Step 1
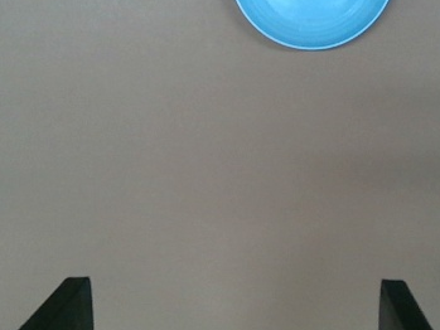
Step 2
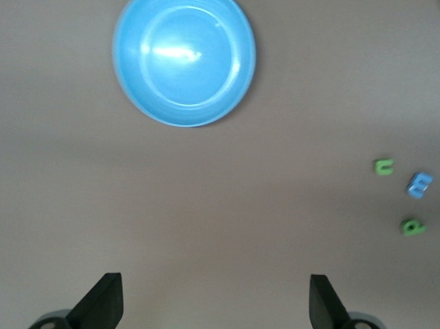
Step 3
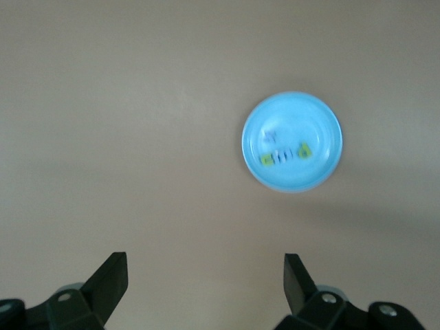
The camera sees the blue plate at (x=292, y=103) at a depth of 54.6 centimeters.
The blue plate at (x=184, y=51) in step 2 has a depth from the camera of 47.1 centimeters.
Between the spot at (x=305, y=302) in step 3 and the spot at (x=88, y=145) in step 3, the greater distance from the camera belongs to the spot at (x=88, y=145) in step 3.
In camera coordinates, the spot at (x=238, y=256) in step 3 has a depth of 61.6 centimeters.
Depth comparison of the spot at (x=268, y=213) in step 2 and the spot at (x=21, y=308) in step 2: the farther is the spot at (x=21, y=308) in step 2.
